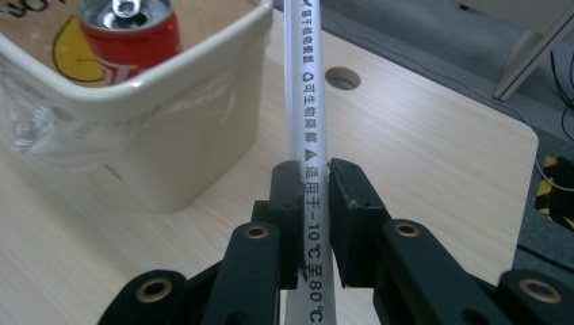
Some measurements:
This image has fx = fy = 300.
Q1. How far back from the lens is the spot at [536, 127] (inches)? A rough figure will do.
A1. 52 inches

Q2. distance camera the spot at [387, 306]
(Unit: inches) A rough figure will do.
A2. 3 inches

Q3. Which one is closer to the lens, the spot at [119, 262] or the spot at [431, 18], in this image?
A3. the spot at [119, 262]

